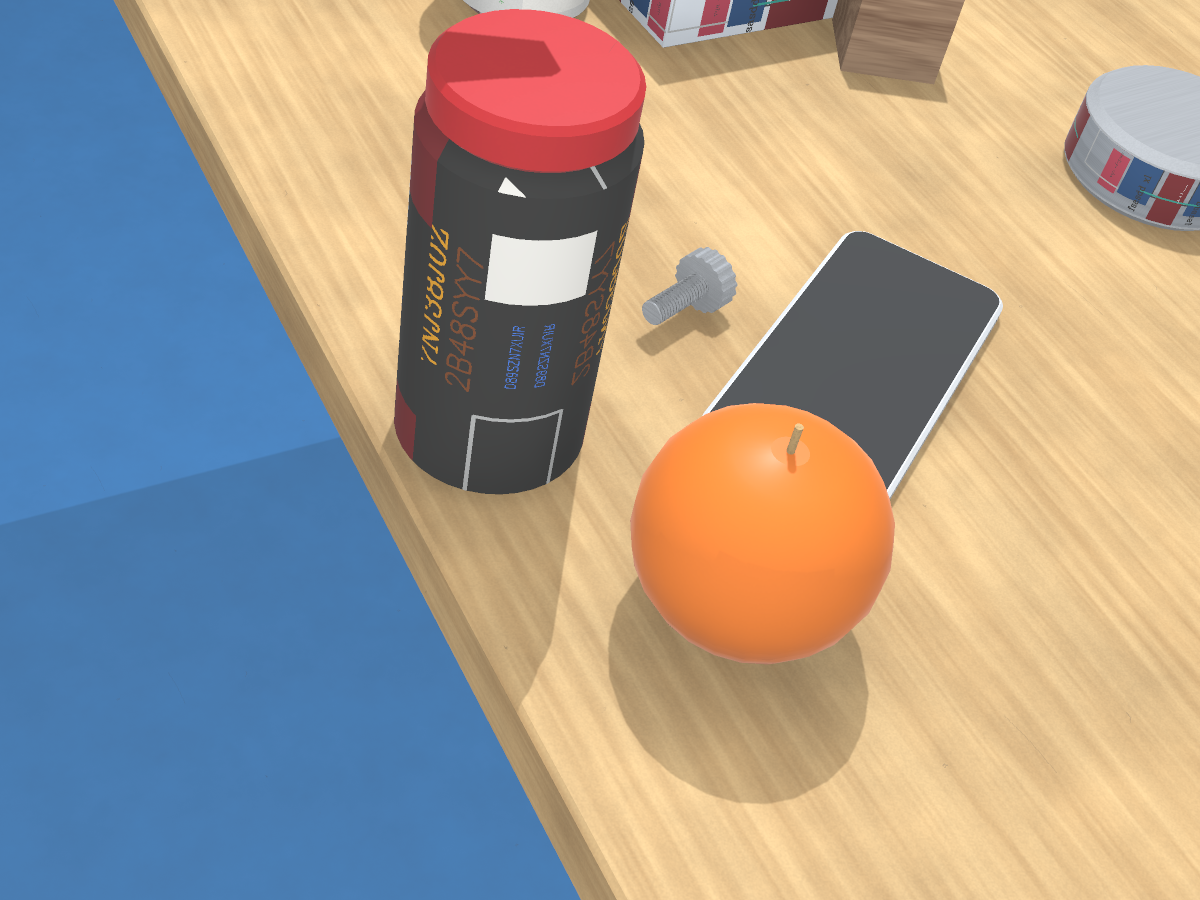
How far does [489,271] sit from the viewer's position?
0.407 metres

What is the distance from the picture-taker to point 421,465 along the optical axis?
0.477 meters

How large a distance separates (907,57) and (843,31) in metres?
0.034

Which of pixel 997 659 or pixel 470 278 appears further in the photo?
pixel 997 659

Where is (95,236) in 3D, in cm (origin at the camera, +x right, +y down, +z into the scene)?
(-62.3, -26.4, 180.0)

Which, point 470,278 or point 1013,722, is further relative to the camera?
point 1013,722

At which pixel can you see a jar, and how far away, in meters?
[513,244], 0.399 meters

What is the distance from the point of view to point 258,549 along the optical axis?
4.967 ft

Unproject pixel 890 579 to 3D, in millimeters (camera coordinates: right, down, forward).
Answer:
(97, 43, 484)

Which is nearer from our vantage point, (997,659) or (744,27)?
(997,659)

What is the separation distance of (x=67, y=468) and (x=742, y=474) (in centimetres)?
129.1

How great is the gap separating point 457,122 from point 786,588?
0.155 meters

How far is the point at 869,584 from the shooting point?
1.369ft

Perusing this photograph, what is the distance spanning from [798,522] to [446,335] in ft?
0.384

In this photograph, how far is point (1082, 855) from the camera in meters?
0.424

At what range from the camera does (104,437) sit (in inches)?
62.40

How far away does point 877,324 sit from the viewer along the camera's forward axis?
0.560m

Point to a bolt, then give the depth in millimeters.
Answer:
(694, 286), 547 millimeters

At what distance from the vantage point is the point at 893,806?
0.425 metres
